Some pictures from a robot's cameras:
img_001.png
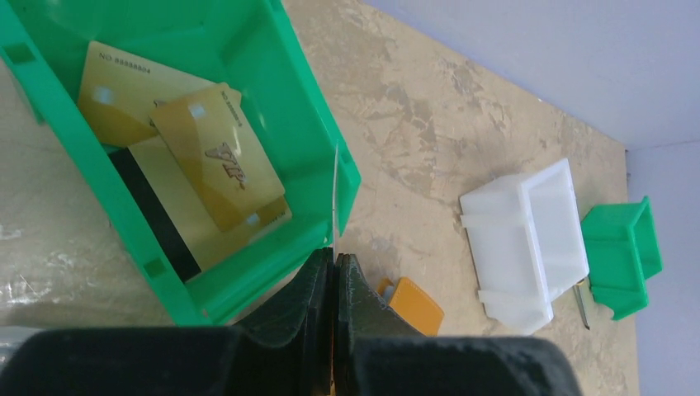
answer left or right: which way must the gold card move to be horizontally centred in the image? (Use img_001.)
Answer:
right
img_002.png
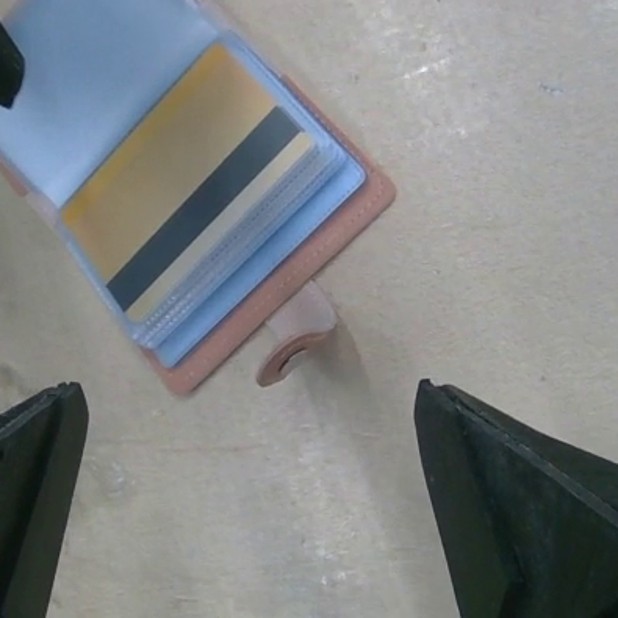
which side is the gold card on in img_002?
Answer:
left
